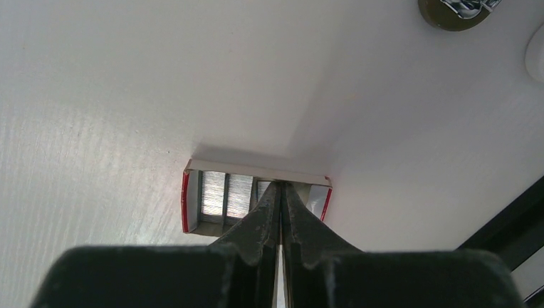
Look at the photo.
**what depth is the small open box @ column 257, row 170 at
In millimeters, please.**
145

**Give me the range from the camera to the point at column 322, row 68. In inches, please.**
4.9

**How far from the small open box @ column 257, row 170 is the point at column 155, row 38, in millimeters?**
70

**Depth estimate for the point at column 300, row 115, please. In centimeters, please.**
13.5

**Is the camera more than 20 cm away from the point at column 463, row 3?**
no

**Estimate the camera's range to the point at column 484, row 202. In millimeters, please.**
152

